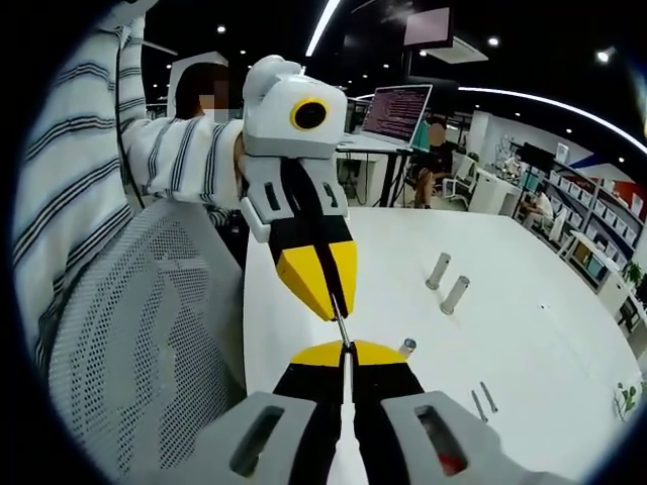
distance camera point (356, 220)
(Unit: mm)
522 mm.
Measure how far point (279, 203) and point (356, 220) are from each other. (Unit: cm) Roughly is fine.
40 cm.
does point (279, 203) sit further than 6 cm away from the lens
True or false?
True.
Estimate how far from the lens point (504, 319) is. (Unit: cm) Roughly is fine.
28 cm.
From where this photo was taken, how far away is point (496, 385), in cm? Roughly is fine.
18 cm.
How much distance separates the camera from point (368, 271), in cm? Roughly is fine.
36 cm.
